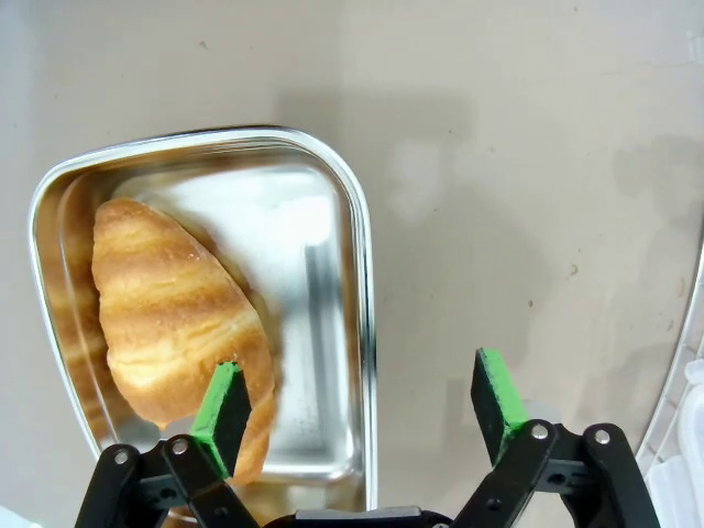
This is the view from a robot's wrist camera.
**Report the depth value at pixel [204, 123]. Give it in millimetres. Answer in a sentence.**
Pixel [204, 123] appears at a camera distance of 155 millimetres.

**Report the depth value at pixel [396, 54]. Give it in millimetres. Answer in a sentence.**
Pixel [396, 54] appears at a camera distance of 145 millimetres.

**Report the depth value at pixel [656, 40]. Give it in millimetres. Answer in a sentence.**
Pixel [656, 40] appears at a camera distance of 131 millimetres.

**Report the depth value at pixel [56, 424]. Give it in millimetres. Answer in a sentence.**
Pixel [56, 424] appears at a camera distance of 210 millimetres.

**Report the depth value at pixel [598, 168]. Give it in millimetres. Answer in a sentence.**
Pixel [598, 168] appears at a camera distance of 153 millimetres.

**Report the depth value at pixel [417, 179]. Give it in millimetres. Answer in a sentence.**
Pixel [417, 179] appears at a camera distance of 159 millimetres.

